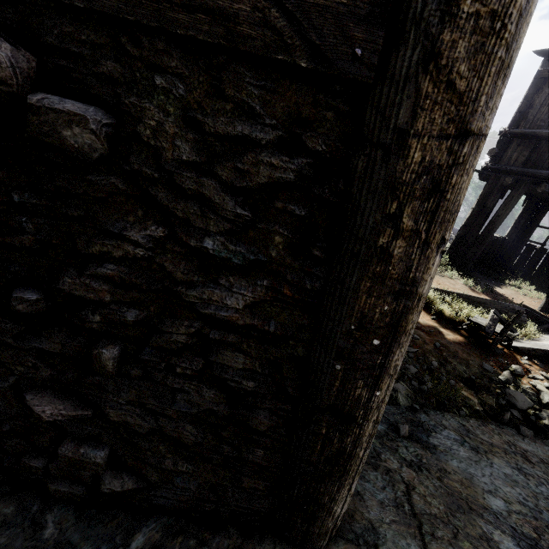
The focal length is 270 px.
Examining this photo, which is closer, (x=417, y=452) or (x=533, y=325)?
(x=417, y=452)

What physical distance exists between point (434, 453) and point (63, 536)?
116 inches

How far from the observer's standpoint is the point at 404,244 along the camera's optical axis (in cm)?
107

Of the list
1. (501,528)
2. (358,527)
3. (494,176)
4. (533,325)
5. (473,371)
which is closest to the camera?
(358,527)

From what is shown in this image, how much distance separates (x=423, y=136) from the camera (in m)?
0.95

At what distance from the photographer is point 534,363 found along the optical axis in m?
4.27

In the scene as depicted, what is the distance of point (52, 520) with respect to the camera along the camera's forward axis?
66.1 inches

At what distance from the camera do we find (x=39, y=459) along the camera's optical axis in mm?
1652

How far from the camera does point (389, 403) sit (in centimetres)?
315

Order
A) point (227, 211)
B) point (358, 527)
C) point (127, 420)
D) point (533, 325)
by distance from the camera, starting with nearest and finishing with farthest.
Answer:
point (227, 211) → point (127, 420) → point (358, 527) → point (533, 325)

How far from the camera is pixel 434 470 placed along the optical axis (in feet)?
7.99

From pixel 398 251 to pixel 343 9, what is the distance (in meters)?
0.84

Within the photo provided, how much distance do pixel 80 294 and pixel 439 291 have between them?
602cm

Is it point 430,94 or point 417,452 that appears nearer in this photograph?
point 430,94

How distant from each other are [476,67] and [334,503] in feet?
6.97

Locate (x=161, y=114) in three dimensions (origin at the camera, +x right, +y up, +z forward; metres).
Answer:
(-0.44, 0.62, 1.07)

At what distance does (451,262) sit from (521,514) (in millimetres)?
7414

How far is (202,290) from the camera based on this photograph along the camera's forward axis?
1300 mm

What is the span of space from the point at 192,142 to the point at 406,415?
3.35 metres

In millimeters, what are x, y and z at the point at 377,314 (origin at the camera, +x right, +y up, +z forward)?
(440, -170, 1169)

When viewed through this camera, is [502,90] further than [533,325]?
No

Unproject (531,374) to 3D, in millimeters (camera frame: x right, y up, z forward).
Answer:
(3751, -1459, 4008)

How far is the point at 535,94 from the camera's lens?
270 inches
